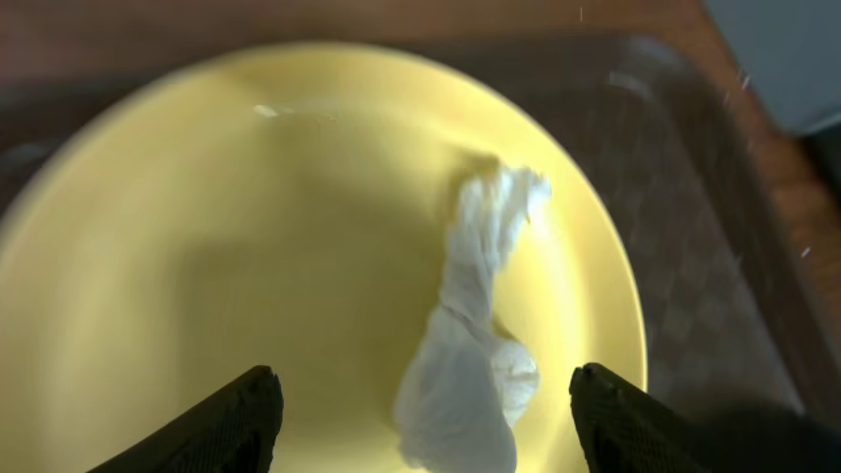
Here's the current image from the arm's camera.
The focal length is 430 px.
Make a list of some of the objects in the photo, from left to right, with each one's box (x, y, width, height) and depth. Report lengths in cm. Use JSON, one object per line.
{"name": "yellow plate", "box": [0, 43, 647, 430], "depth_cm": 14.7}
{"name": "dark brown tray", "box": [0, 34, 841, 393], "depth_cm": 17.4}
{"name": "white crumpled tissue", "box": [394, 167, 157, 306], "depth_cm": 13.2}

